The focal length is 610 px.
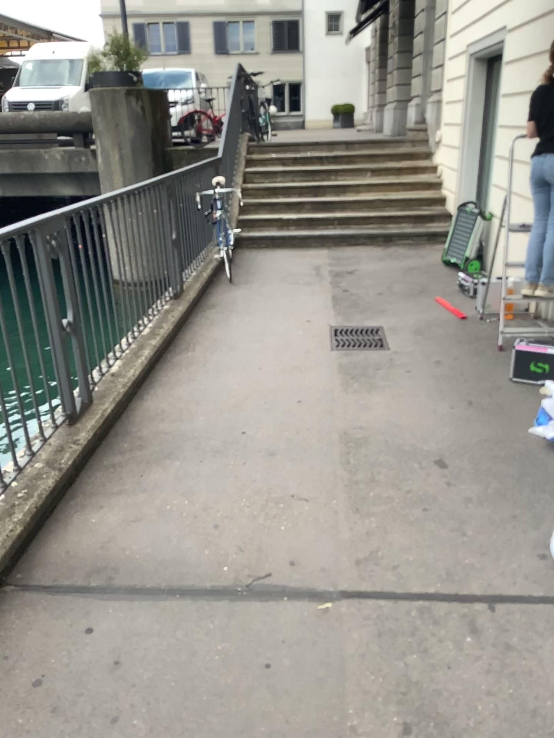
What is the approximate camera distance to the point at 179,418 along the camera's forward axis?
340cm

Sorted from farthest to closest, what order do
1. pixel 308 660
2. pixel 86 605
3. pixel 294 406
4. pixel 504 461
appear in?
pixel 294 406
pixel 504 461
pixel 86 605
pixel 308 660

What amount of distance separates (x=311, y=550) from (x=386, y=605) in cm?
38

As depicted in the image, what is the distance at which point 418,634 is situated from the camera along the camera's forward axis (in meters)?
1.91

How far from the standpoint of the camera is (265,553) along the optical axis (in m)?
2.29

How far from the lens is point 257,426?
10.7 ft

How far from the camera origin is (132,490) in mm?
2719

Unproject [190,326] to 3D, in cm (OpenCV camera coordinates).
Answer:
(-70, -29, 496)

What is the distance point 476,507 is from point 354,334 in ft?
7.40

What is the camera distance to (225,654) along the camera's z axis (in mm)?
1856

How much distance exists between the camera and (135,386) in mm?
3855

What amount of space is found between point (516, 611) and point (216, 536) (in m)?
1.11

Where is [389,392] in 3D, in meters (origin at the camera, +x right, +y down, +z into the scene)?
(0.69, 0.19, 3.65)

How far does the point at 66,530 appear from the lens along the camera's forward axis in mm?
2434

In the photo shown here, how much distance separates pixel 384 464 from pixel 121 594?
1.34 metres

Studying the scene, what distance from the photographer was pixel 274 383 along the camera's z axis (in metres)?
3.82

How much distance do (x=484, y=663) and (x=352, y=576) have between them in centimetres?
52

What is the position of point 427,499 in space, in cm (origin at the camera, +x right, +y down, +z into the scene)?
(65, 59, 260)

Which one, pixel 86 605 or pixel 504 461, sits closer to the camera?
pixel 86 605

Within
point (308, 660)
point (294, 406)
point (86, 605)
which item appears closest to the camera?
point (308, 660)

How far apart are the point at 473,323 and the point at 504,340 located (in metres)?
0.61
